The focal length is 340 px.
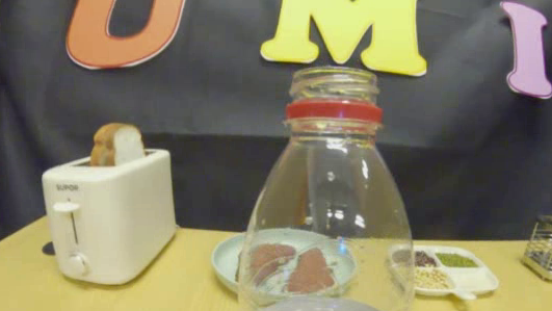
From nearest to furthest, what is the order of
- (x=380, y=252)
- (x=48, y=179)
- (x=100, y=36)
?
(x=380, y=252) → (x=48, y=179) → (x=100, y=36)

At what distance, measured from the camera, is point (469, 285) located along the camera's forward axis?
1.269 feet

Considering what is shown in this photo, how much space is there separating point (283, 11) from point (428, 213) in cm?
58.2

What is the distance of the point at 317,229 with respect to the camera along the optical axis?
3.69 inches

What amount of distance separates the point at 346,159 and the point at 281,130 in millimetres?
547

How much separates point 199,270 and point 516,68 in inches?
33.36

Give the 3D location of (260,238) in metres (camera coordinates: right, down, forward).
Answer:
(-0.005, 0.029, 0.101)

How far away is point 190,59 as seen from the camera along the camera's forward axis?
0.639m

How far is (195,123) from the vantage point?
64.0 centimetres

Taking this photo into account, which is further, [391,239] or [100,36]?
[100,36]

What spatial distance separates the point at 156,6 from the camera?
636 mm

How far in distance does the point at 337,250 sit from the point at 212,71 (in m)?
0.609

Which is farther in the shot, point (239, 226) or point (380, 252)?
point (239, 226)

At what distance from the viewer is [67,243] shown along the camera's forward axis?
14.02 inches

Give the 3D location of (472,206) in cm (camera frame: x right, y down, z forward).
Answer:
(45.0, 12.0, 68.3)

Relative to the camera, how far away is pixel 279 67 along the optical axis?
2.125 ft

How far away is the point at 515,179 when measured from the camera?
68.5 centimetres

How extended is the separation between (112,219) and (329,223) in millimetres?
350

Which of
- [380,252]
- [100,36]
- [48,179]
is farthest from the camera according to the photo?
[100,36]

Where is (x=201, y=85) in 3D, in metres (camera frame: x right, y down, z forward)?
(-0.145, -0.157, 0.640)

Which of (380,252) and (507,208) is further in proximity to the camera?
(507,208)

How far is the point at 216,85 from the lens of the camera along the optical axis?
642 mm

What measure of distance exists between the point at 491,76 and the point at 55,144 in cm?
98.4
